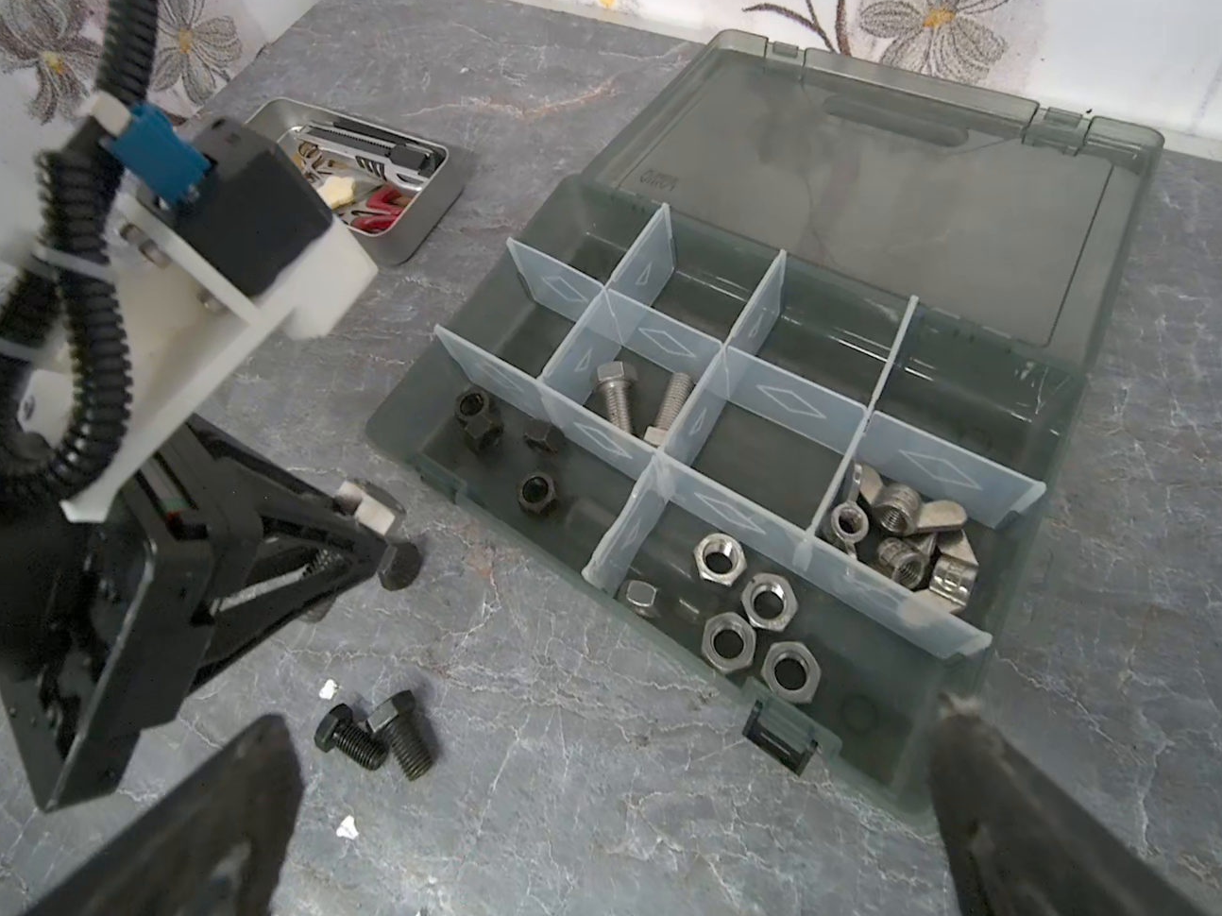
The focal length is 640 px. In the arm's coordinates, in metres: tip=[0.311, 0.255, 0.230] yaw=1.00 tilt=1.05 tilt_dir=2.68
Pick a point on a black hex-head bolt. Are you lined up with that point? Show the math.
Black hex-head bolt: at (396, 714)
Going straight down, the gripper lands at: (698, 812)
Gap right in the image ≈ -0.135 m
Gap up in the image ≈ 0.034 m
Image right, in the arm's axes = (cos(yaw), sin(yaw)) = (cos(1.00), sin(1.00)) = (0.540, 0.841)
Image up, in the arm's axes = (-sin(yaw), cos(yaw)) = (-0.841, 0.540)
Move = gap right · image right + gap up · image up = -0.135 · (0.540, 0.841) + 0.034 · (-0.841, 0.540) = (-0.101, -0.095) m
Target = tip + move = (0.311, 0.255) + (-0.101, -0.095) = (0.210, 0.160) m
Distance to move = √((-0.101)² + (-0.095)²) = 0.139 m
Lined up (within 0.02 m)? 0.139 ≥ 0.02, so no
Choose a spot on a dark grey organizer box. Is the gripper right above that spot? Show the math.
Dark grey organizer box: at (773, 427)
Going straight down, the gripper lands at: (698, 812)
Gap right in the image ≈ 0.053 m
Gap up in the image ≈ 0.167 m
Image right, in the arm's axes = (cos(yaw), sin(yaw)) = (cos(1.00), sin(1.00)) = (0.540, 0.841)
Image up, in the arm's axes = (-sin(yaw), cos(yaw)) = (-0.841, 0.540)
Move = gap right · image right + gap up · image up = 0.053 · (0.540, 0.841) + 0.167 · (-0.841, 0.540) = (-0.112, 0.135) m
Target = tip + move = (0.311, 0.255) + (-0.112, 0.135) = (0.199, 0.390) m
Distance to move = √((-0.112)² + 0.135²) = 0.175 m
Lined up (within 0.02 m)? 0.175 ≥ 0.02, so no
